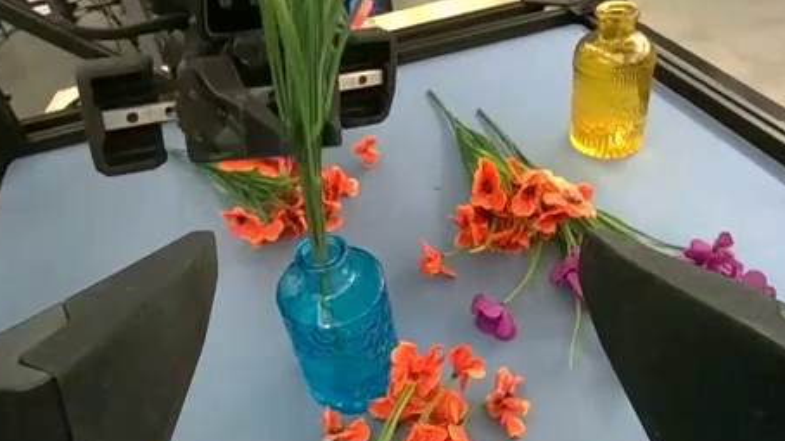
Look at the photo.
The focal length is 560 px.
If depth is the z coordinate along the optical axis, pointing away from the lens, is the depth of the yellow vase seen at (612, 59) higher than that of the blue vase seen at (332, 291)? Yes.
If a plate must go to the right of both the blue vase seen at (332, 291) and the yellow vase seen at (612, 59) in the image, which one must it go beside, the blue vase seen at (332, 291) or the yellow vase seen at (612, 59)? The yellow vase.
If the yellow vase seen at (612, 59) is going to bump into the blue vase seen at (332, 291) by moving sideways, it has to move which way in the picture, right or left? Left.
